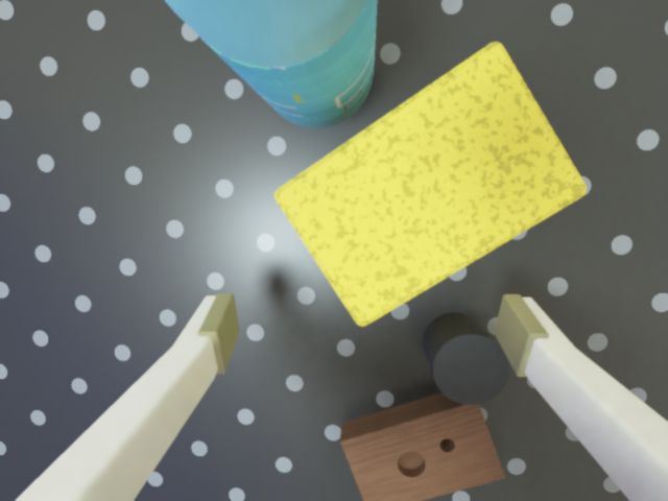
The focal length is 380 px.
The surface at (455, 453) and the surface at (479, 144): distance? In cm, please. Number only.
13.5
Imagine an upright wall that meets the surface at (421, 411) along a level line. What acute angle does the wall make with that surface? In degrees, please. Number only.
1
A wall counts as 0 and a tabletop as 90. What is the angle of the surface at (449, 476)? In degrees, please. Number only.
90
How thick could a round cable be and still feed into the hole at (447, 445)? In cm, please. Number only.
0.7
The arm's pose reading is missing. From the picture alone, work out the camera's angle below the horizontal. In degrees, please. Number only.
81
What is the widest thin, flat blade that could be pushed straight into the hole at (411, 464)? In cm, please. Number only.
1.3
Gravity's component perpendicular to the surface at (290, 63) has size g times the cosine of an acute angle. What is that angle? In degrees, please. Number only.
89
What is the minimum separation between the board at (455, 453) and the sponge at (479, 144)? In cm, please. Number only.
5.5
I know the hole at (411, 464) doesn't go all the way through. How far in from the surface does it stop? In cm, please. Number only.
0.6
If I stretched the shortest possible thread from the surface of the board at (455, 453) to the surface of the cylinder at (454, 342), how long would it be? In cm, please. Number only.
0.7
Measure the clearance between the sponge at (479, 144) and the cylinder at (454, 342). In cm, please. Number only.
2.4
